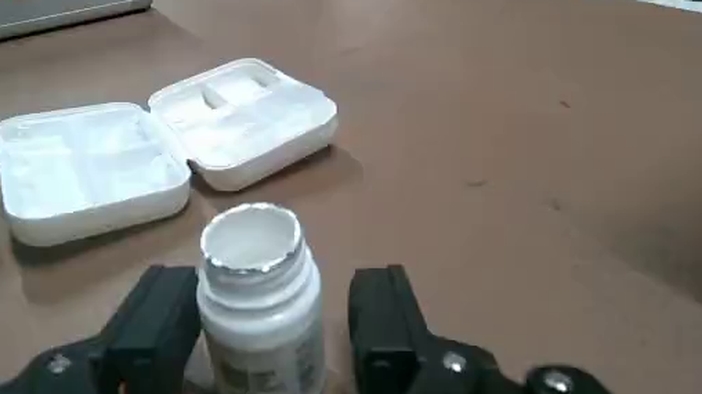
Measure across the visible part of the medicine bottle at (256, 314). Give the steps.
True span: about 3.1 cm
Edges: (200, 317), (321, 311)
Apparent span = sqrt((321 - 200)^2 + (317 - 311)^2) = 121 px
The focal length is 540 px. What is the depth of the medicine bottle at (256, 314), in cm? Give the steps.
Distance from the camera = focal length * true span / apparent span = 540 * 3.1 / 121 = 13.8 cm
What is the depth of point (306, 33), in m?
0.453
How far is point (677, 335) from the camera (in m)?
0.164
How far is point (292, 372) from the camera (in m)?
0.138
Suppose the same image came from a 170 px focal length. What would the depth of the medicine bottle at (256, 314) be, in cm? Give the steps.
Distance from the camera = focal length * true span / apparent span = 170 * 3.1 / 121 = 4.4 cm
